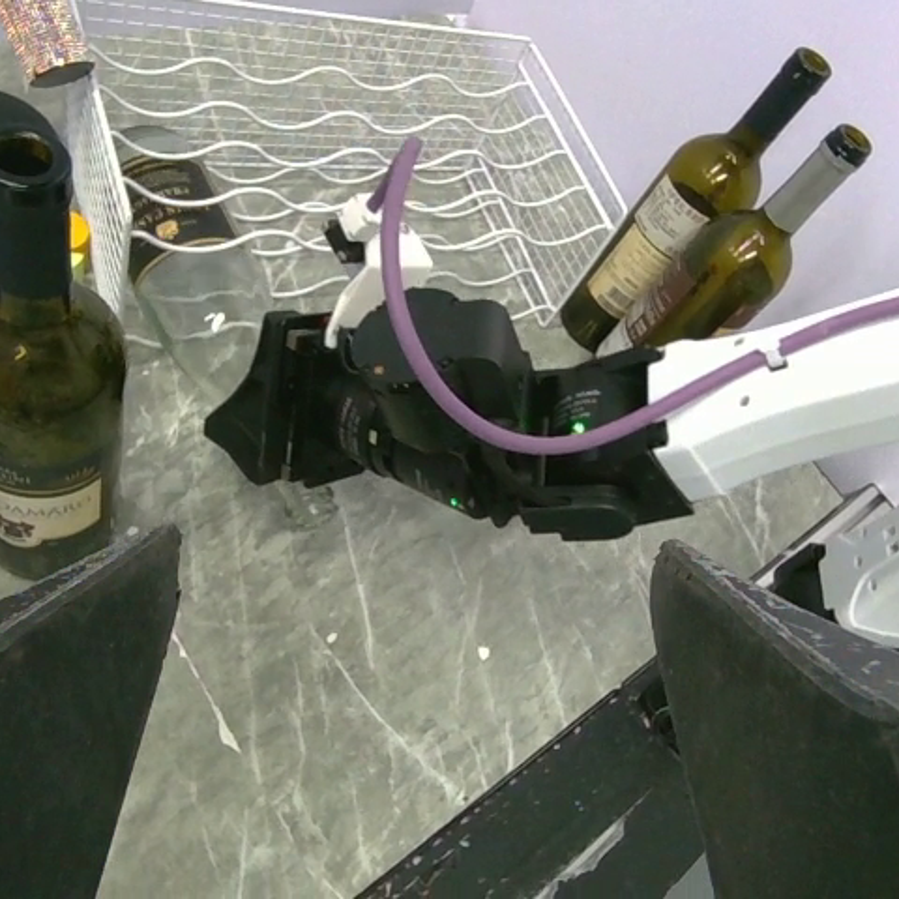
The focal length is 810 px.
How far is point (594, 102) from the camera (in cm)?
87.5
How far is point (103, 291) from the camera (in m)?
0.575
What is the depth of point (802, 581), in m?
0.521
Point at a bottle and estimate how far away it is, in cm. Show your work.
Position in the image: (705, 182)
Edges: (560, 320), (831, 69)
Span in pixels = √((831 - 560)² + (320 - 69)²) = 369 px
Real span ≈ 29.0 cm
Distance from the camera = focal length · real span / span in pixels = 810 · 29.0 / 369 = 63.7 cm
